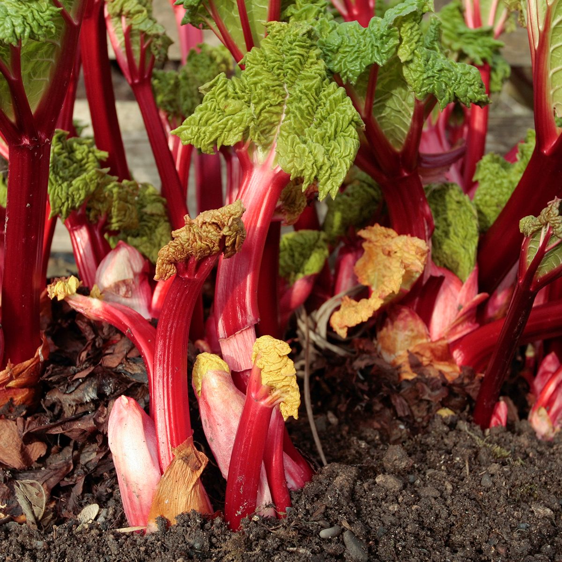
<question>Roughly how long would you say the emerging rhubarb bud seen at (x=259, y=432) is? I need it in mm. Format: JSON</question>
<answer>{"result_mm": 87}</answer>
<question>Determine whether the rhubarb plant seen at (x=270, y=154) is narrower than 35 mm. Format: JSON</question>
<answer>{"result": false}</answer>
<question>How wide should I open the fingers to get around the brown dried leaf seen at (x=181, y=485)? I need it in mm. Format: JSON</question>
<answer>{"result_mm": 23}</answer>
<question>How long is it, the rhubarb plant seen at (x=270, y=154)? I need it in mm. Format: JSON</question>
<answer>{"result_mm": 164}</answer>
<question>Tell me the width of the pale pink stalk seen at (x=222, y=415) in the real world. I need it in mm. Format: JSON</question>
<answer>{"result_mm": 21}</answer>
<question>The pale pink stalk seen at (x=222, y=415) or the brown dried leaf seen at (x=181, y=485) bigger? Format: JSON</question>
<answer>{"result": "pale pink stalk"}</answer>
<question>Roughly how long would you say the red rhubarb stalk seen at (x=178, y=315) is? I need it in mm. Format: JSON</question>
<answer>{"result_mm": 122}</answer>
